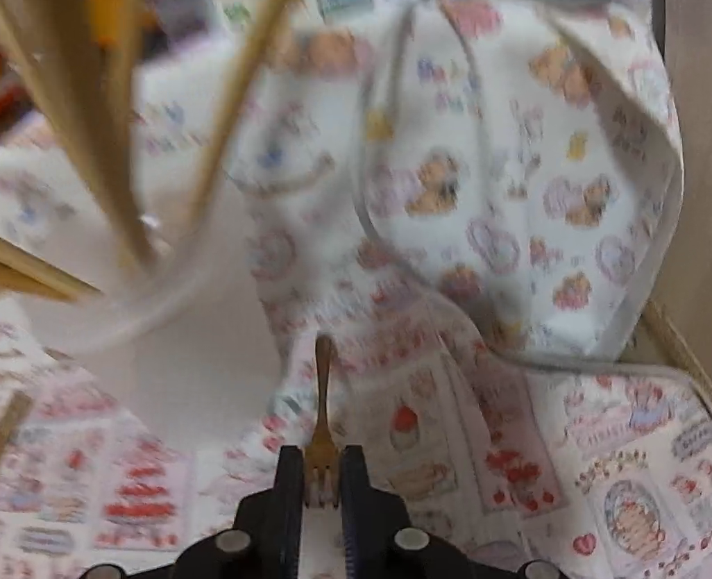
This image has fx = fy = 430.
1. Range to pixel 239,144, in inches? Reply in plain English.
Estimated at 7 inches.
2. Range to pixel 62,182, in inches? Reply in plain English.
Estimated at 7 inches.
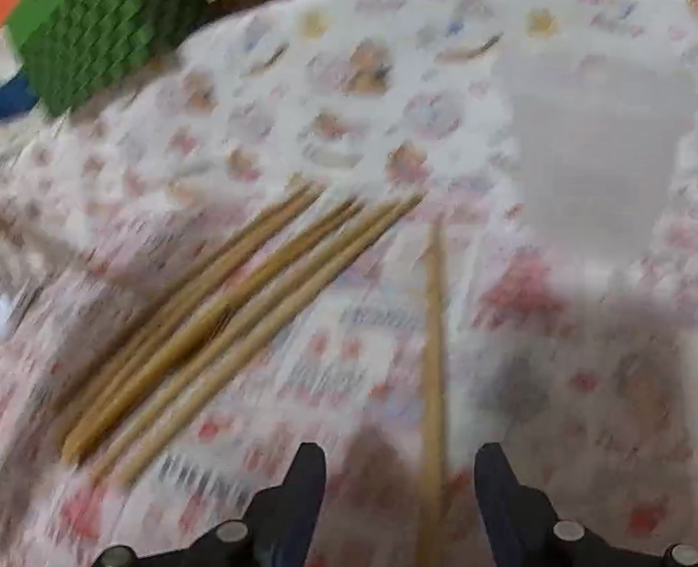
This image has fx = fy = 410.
3. Range to pixel 85,286, in inches? Reply in plain English.
Estimated at 13 inches.
4. Range to pixel 575,325, in inches? Reply in plain English.
Estimated at 6 inches.
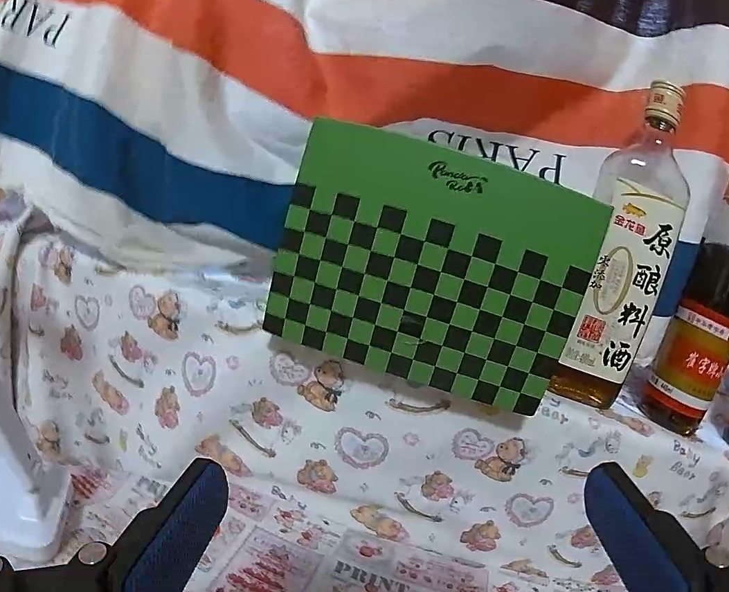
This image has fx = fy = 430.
5. Range to pixel 539,127, in inches? Reply in plain English.
Estimated at 13 inches.
6. Range to pixel 506,228, in inches? Reply in plain English.
Estimated at 8 inches.
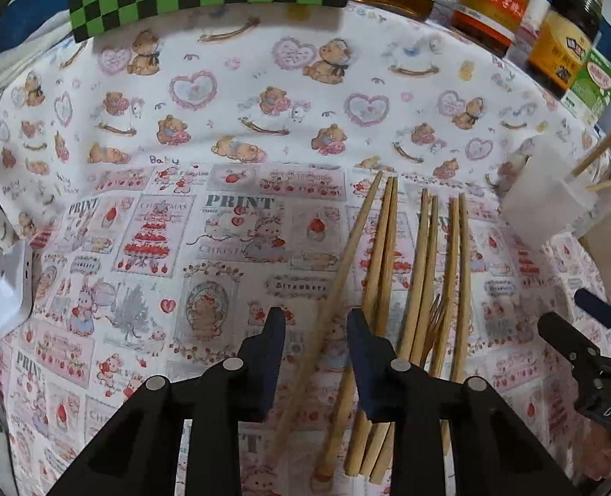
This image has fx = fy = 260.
7. Range to pixel 439,286, in inches? Reply in plain English.
Estimated at 7 inches.
8. Range to pixel 403,156, in inches? Reply in plain English.
Estimated at 9 inches.
